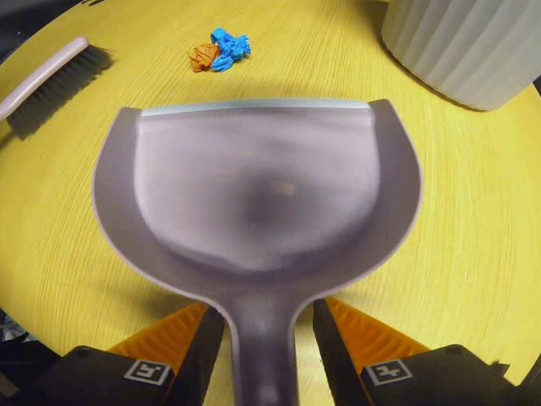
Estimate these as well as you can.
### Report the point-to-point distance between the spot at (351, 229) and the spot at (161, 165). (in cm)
14.2

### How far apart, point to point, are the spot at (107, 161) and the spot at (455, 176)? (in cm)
27.5

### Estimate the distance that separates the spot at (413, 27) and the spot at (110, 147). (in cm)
29.2

